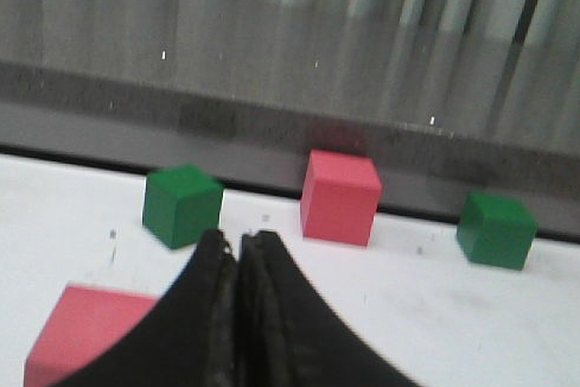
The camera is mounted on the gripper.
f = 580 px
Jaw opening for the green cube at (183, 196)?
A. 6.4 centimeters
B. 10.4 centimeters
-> A
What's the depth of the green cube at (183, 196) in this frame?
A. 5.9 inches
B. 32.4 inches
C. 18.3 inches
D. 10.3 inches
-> C
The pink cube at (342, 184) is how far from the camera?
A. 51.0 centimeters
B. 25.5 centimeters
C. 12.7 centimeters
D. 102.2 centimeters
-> A
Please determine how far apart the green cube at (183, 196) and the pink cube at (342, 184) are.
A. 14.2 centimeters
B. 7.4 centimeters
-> A
